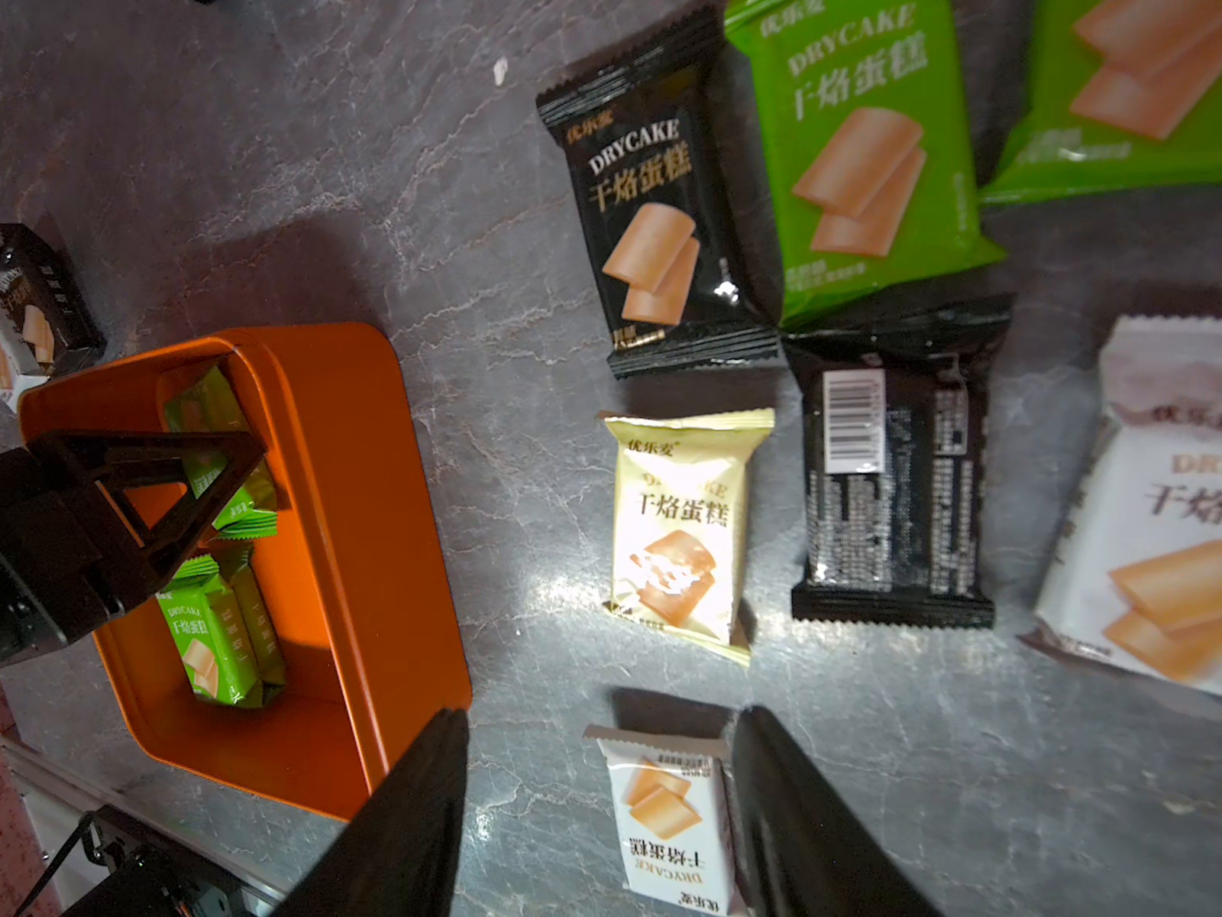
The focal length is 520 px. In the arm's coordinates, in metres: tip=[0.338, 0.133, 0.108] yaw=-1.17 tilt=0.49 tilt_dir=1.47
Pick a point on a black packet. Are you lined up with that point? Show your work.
Black packet: pixel (27, 309)
Where the gripper would land: (703, 560)
Error right in the picture ≈ -0.397 m
Error up in the picture ≈ 0.072 m
Picture right, in the arm's axes = (cos(yaw), sin(yaw)) = (cos(-1.17), sin(-1.17)) = (0.390, -0.921)
Picture up, in the arm's axes = (-sin(yaw), cos(yaw)) = (0.921, 0.390)
Move = error right * picture right + error up * picture up = -0.397 * (0.390, -0.921) + 0.072 * (0.921, 0.390) = (-0.089, 0.394) m
New position = tip + move = (0.338, 0.133) + (-0.089, 0.394) = (0.249, 0.527) m
Length of the move = sqrt((-0.089)^2 + 0.394^2) = 0.404 m
Lined up (within 0.02 m)? 0.404 >= 0.02, so no
